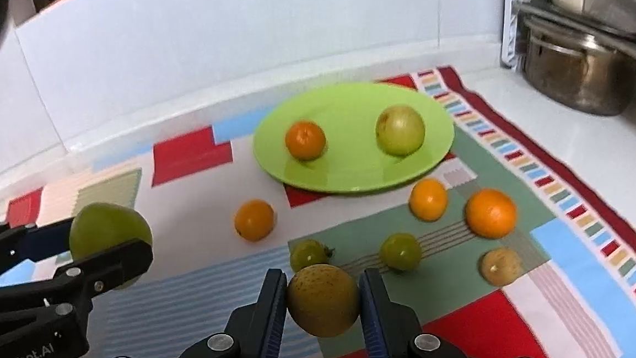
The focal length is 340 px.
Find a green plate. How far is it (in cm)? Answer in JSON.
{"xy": [351, 174], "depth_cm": 31.8}
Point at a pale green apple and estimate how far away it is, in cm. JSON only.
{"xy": [400, 130], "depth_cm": 31.0}
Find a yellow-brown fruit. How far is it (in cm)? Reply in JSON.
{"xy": [323, 299], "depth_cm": 10.6}
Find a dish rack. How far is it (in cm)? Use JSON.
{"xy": [593, 28], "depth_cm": 29.4}
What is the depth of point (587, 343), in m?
0.16
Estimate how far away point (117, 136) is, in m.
0.40
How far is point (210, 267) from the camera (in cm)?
26.5
